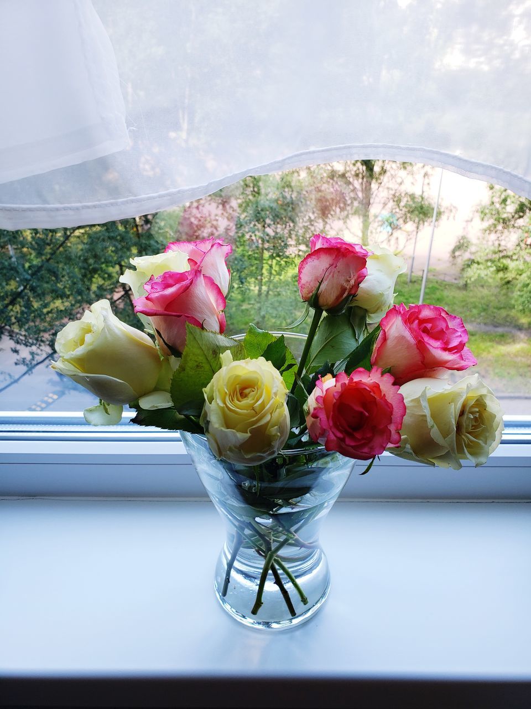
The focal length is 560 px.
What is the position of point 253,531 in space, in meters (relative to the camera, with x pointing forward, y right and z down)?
(0.57, -0.01, 0.18)

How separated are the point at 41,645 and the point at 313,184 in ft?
2.08

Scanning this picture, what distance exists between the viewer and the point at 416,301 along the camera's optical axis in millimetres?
792

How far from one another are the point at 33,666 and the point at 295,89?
0.65 m

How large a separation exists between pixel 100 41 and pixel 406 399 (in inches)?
15.3

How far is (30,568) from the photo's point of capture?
2.41 feet

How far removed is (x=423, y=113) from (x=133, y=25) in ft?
0.87

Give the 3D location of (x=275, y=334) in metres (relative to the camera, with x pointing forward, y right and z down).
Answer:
(0.63, 0.01, -0.02)

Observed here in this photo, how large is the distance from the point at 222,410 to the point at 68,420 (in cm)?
56

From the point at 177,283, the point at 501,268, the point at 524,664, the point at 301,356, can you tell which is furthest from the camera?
the point at 501,268

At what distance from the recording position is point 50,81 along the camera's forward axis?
0.47m

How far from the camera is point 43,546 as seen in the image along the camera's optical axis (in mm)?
768

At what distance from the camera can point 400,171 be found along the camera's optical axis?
2.31 feet

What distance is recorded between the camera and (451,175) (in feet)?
2.31

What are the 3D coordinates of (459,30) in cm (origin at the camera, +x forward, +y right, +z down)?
(47, 16, -27)

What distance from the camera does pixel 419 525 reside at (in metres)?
0.80

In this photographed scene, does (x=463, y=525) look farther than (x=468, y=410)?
Yes

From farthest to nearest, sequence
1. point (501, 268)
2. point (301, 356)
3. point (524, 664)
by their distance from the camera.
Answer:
point (501, 268), point (524, 664), point (301, 356)

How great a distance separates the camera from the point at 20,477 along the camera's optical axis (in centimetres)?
84

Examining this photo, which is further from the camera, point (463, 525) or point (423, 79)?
point (463, 525)

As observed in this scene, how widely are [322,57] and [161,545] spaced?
2.04 feet

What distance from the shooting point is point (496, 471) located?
0.82 meters

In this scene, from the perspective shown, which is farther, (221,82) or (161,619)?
(161,619)
